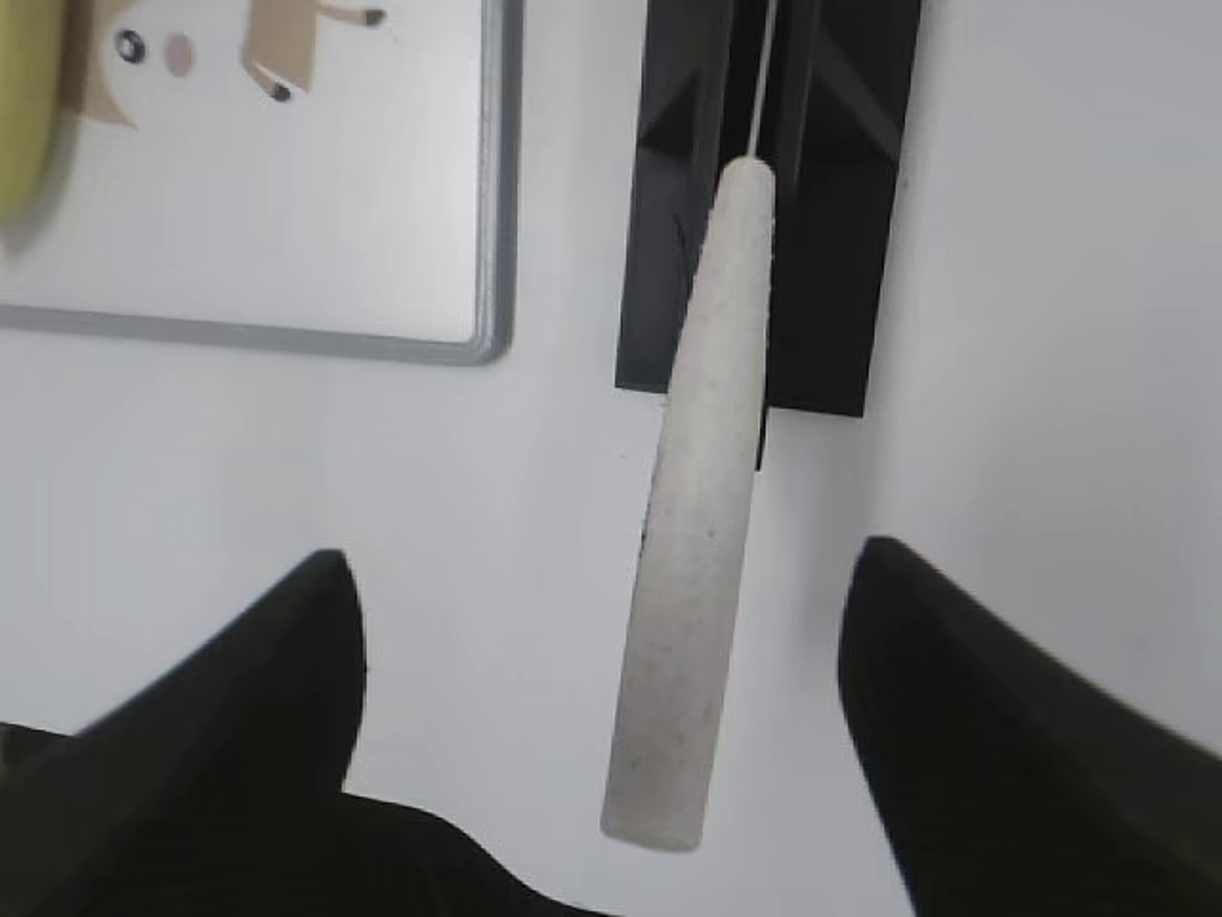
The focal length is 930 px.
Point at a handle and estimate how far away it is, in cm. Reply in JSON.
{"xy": [697, 537], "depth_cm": 16.6}
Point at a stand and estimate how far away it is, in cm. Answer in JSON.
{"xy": [841, 230], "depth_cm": 28.2}
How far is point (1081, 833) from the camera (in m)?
0.067
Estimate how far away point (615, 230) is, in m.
0.298
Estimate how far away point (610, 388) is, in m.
0.308
